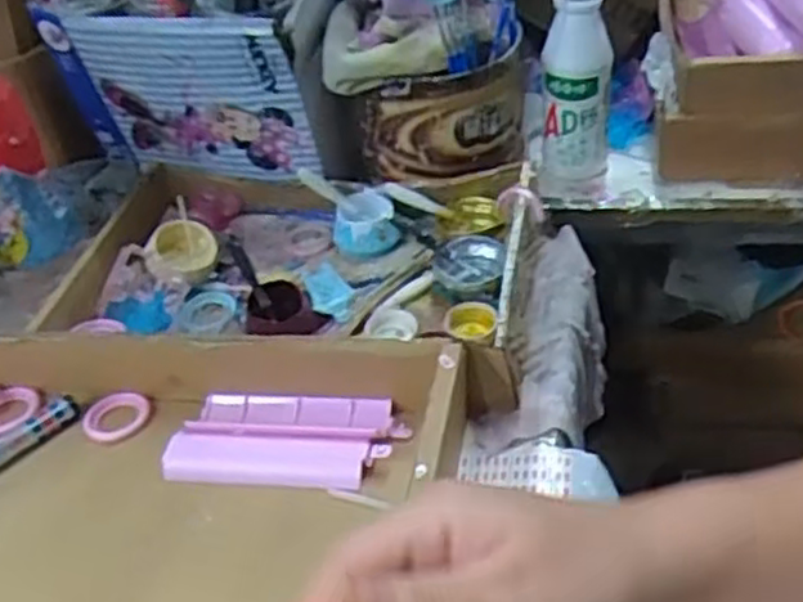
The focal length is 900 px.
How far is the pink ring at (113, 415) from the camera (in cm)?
53.5
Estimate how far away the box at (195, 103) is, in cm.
62.0
